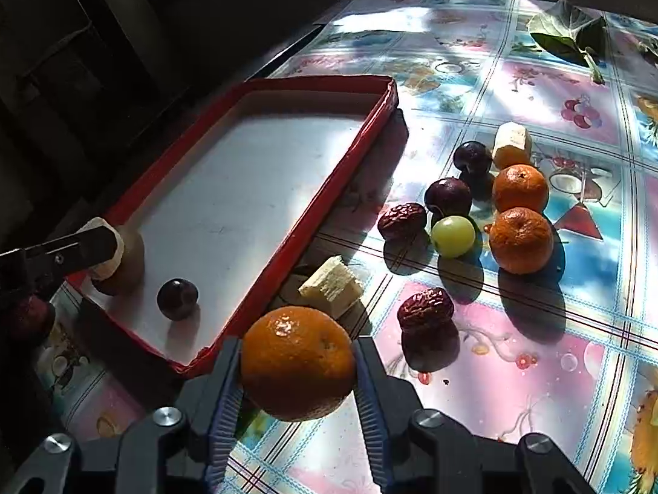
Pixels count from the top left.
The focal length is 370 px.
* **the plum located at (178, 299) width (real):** 0.029 m
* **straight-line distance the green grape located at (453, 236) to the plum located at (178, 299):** 0.170 m
